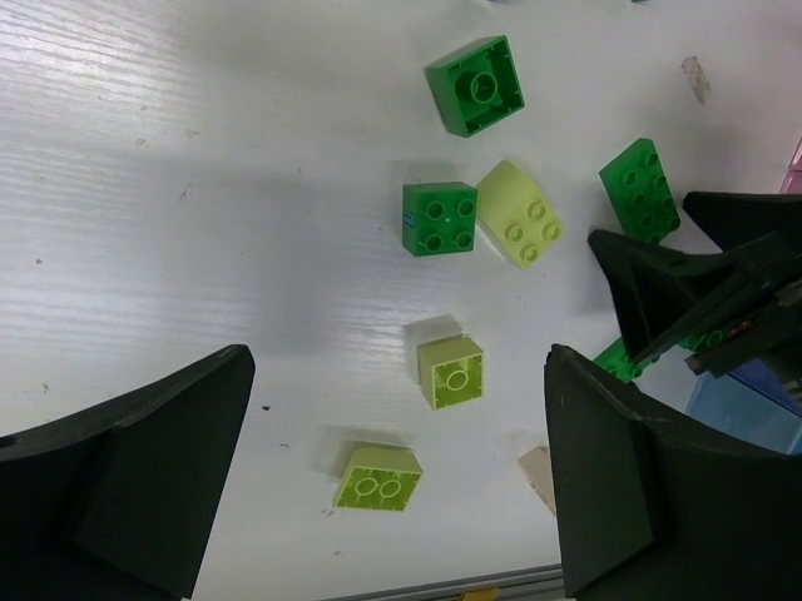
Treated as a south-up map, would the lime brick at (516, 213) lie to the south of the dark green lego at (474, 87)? no
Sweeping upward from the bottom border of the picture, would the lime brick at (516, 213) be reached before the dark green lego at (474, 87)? yes
